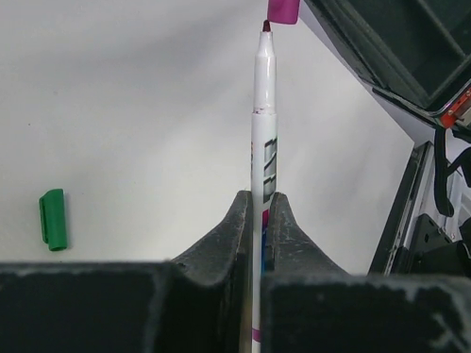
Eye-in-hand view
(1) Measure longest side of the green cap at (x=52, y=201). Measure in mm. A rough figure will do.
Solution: 42 millimeters.
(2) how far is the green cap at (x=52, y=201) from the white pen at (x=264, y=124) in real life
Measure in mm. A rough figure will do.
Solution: 195 millimeters.
